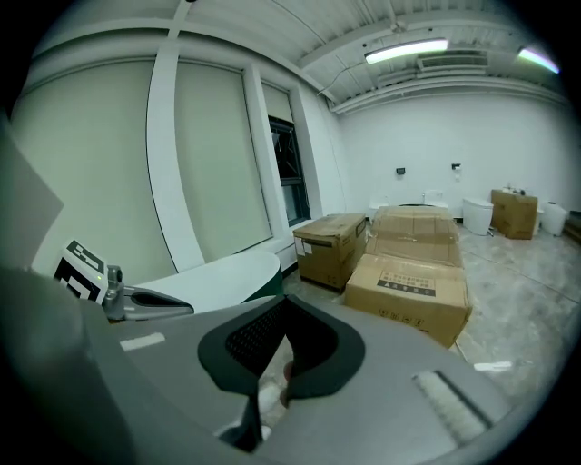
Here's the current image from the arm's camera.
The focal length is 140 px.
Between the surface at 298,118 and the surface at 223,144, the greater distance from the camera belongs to the surface at 298,118.
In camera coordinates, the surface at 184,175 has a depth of 0.84 metres.
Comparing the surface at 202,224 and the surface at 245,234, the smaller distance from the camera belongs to the surface at 202,224.
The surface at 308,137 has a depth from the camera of 1.69 metres.
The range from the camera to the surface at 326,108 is 2.05 metres.
